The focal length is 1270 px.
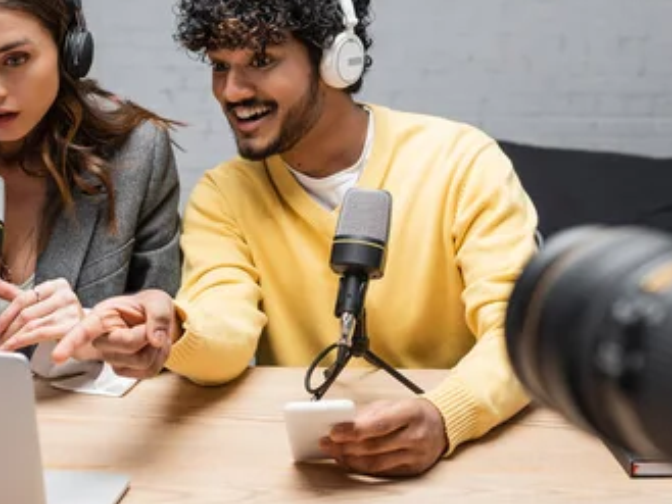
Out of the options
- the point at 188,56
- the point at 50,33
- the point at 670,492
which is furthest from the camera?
the point at 188,56

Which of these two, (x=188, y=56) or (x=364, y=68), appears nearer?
(x=364, y=68)

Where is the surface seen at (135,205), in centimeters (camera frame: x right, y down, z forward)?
(-29, -7, 183)

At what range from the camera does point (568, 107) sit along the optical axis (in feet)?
13.4

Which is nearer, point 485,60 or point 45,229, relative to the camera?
point 45,229

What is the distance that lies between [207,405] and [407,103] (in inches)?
103

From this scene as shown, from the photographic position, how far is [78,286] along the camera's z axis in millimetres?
1793

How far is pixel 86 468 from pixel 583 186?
2.22 m

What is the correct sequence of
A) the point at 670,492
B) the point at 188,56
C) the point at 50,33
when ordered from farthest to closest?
the point at 188,56 > the point at 50,33 > the point at 670,492

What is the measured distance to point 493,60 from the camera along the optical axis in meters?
4.04

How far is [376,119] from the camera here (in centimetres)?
194

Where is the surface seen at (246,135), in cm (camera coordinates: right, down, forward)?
(-13, -16, 178)

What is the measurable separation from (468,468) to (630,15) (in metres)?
2.97

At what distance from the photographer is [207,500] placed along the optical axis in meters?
1.27

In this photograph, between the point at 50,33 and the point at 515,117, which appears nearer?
the point at 50,33

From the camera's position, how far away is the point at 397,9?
3.97 m

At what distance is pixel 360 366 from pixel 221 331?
0.74 ft

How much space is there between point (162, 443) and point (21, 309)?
21cm

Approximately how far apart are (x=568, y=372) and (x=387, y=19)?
10.9ft

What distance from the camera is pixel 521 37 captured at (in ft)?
13.2

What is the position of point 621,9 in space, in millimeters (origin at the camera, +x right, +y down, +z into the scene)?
(918, -780, 4049)

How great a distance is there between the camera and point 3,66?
1.70 metres

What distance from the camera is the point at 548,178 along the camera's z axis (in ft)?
11.0
